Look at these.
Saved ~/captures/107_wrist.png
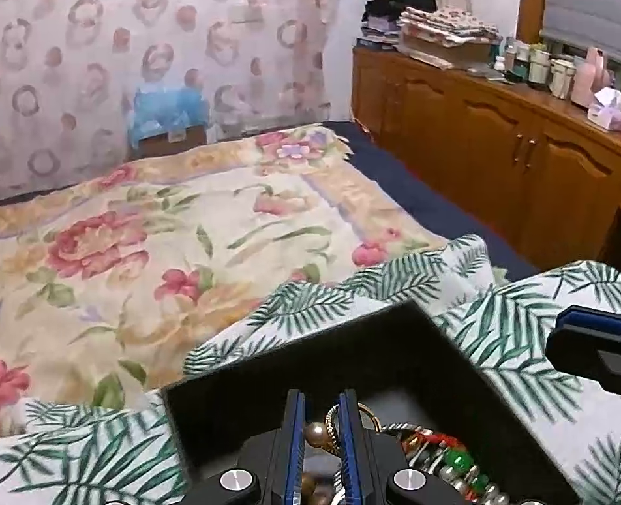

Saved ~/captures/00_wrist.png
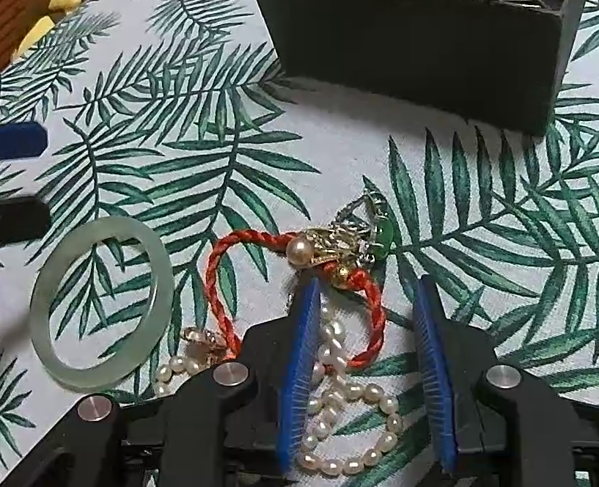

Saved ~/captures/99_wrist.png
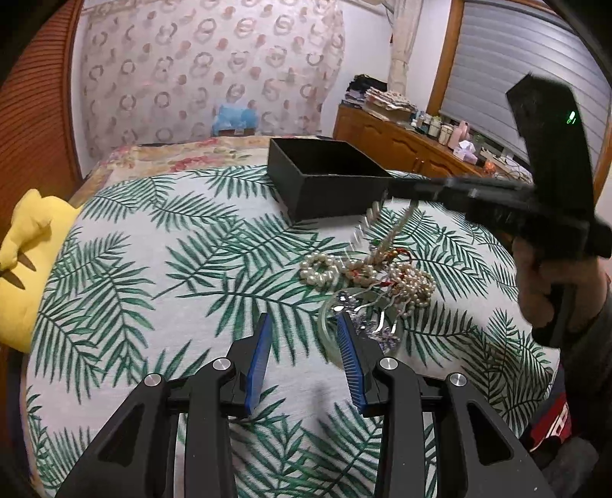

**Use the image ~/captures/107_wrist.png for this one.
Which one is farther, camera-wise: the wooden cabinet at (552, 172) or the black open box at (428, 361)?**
The wooden cabinet

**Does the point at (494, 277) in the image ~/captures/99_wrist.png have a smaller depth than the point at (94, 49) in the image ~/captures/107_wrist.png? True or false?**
True

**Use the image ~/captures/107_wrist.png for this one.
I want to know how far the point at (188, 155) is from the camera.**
Around 1.20 m

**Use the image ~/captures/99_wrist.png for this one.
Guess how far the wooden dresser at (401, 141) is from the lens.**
Around 1.42 m

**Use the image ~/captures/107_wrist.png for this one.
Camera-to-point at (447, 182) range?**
Around 1.63 m

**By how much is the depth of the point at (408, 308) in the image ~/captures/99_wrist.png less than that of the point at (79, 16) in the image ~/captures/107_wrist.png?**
1.11 m

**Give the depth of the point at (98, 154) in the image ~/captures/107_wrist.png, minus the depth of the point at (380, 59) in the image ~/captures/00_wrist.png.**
1.52 m

